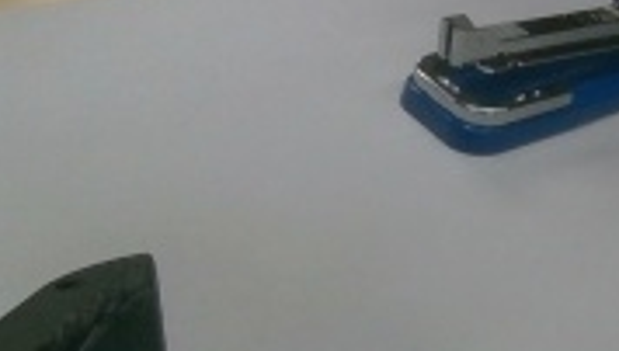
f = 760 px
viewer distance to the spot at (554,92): 11 inches
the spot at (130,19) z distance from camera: 15 inches
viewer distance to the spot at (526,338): 8 inches
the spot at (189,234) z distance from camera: 10 inches
